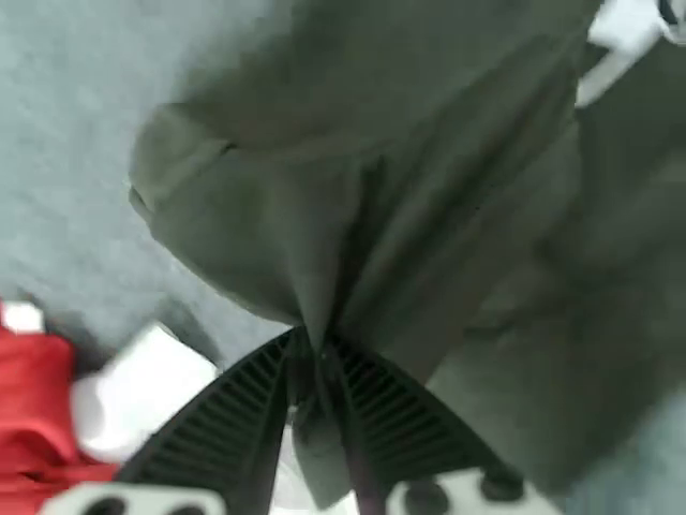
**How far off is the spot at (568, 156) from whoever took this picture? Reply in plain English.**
The range from the camera to the spot at (568, 156) is 19.8 centimeters.

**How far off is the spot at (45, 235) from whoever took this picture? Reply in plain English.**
The range from the camera to the spot at (45, 235) is 24.6 centimeters.

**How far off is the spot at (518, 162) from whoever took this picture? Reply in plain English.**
The range from the camera to the spot at (518, 162) is 19.5 centimeters.

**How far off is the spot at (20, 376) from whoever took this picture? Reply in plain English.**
The range from the camera to the spot at (20, 376) is 23.8 centimeters.

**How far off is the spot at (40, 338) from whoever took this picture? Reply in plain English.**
The range from the camera to the spot at (40, 338) is 24.6 centimeters.

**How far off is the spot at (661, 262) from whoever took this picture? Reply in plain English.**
The range from the camera to the spot at (661, 262) is 20.1 centimeters.

